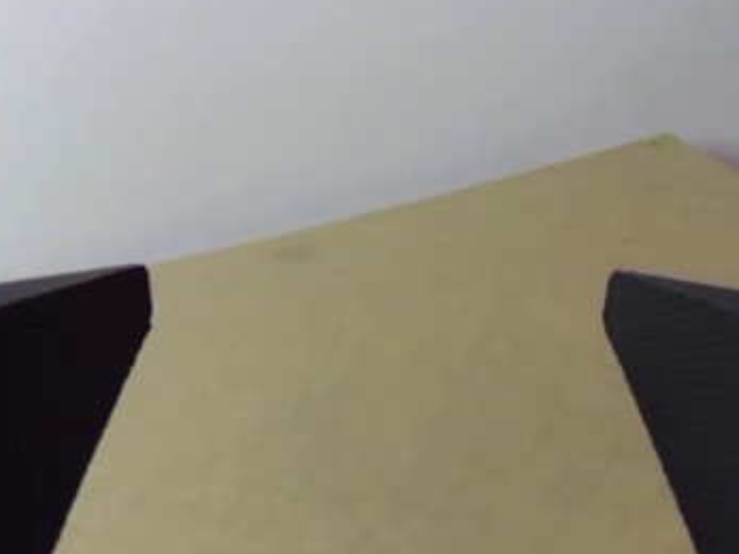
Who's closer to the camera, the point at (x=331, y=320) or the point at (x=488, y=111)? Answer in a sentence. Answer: The point at (x=331, y=320) is closer.
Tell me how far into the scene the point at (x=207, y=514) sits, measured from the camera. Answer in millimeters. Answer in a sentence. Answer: I'd estimate 301 millimeters.
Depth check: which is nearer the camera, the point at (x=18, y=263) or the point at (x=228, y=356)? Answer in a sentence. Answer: The point at (x=228, y=356) is closer.
